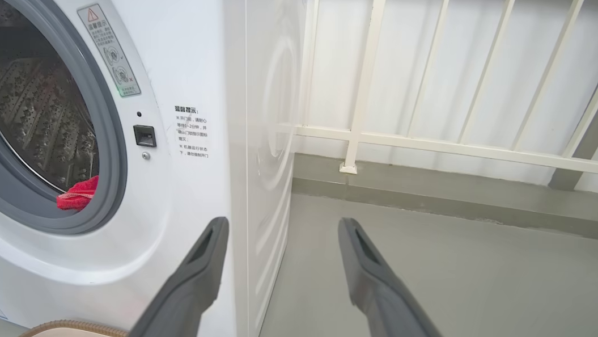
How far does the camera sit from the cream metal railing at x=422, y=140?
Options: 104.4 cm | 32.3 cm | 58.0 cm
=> 104.4 cm
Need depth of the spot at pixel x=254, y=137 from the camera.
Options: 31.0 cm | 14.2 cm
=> 31.0 cm
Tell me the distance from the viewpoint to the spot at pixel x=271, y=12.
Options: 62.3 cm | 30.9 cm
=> 30.9 cm
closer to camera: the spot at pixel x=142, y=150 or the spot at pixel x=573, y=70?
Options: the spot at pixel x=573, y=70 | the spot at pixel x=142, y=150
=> the spot at pixel x=142, y=150
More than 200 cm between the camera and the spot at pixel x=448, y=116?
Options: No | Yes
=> No
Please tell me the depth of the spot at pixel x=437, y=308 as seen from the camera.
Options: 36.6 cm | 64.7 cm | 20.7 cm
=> 64.7 cm
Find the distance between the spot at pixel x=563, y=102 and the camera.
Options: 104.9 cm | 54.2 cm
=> 104.9 cm
